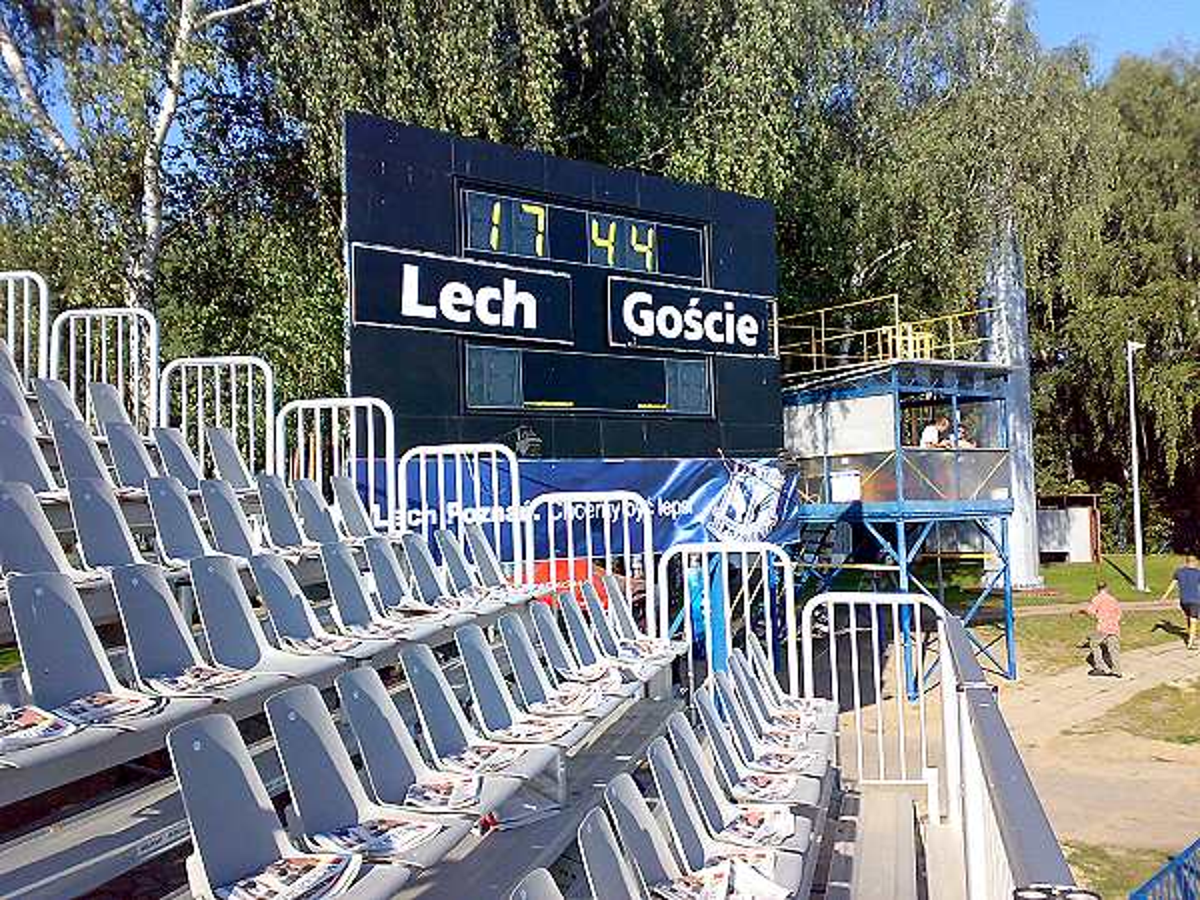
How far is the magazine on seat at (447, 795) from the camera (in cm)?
339.6
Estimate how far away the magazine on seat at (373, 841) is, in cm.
302.5
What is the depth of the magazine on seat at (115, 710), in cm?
318.4
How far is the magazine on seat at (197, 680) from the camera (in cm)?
358.4
